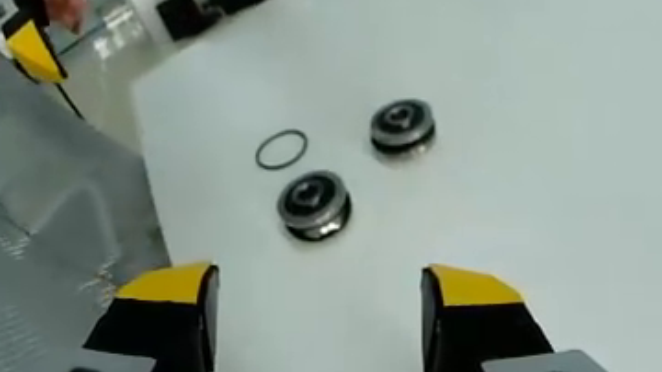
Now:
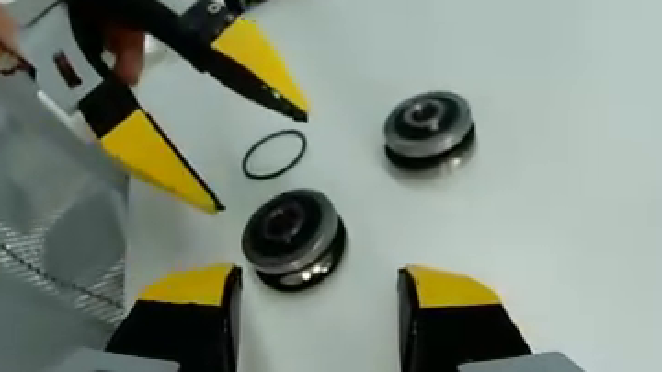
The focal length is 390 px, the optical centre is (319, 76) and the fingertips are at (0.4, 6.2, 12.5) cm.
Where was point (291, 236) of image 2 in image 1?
[315, 202]
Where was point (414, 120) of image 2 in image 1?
[392, 120]
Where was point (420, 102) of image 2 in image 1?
[396, 106]
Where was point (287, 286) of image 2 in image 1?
[310, 237]
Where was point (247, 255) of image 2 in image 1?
[281, 215]
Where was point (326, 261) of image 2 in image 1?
[337, 221]
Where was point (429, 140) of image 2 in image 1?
[402, 134]
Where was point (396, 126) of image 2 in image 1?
[379, 123]
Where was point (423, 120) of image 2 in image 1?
[398, 120]
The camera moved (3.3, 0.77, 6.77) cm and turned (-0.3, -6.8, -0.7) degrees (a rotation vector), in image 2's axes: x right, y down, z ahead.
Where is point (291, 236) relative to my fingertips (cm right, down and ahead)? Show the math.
In image 1: (315, 202)
Lens distortion: small
Corrected for the turn = (315, 202) rotated by (0.3, 6.8, 0.7) degrees = (360, 201)
Parallax in x = 360 − 291 = 69 px
Pixels from centre = 360 − 319 = 41 px
Depth = (focal length × move right − pixels from centre × move ahead) / parallax = (390 × 3.3 − 41 × 6.77) / 69 = (1287 − 277.57) / 69 = 1009.43 / 69 = 14.6 cm
Right of the camera ≈ -1.1 cm
Down from the camera ≈ 6.4 cm
From the fingertips = (right, down, depth) − fingertips = (-1.1, 6.4, 14.6) − (0.4, 6.2, 12.5) = (-1.5, 0.2, 2.1) cm
If I closed now, would that point be between the fingertips? no
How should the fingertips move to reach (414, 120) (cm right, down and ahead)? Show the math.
In image 1: (392, 120)
Lens distortion: small
Corrected for the turn = (392, 120) rotated by (0.3, 6.8, 0.7) degrees = (441, 120)
Parallax in x = 441 − 414 = 27 px
Pixels from centre = 441 − 319 = 122 px
Depth = (focal length × move right − pixels from centre × move ahead) / parallax = (390 × 3.3 − 122 × 6.77) / 27 = (1287 − 825.94) / 27 = 461.06 / 27 = 17.1 cm
Right of the camera = (x − centre x) × depth / focal length = (414 − 319) × 17.1 / 390 = 4.2 cm
Down from the camera = (y − centre y) × depth / focal length = (120 − 76) × 17.1 / 390 = 1.9 cm
From the fingertips = (right, down, depth) − fingertips = (4.2, 1.9, 17.1) − (0.4, 6.2, 12.5) = (3.8, -4.3, 4.6) cm
If I closed now, would that point be between the fingertips? no
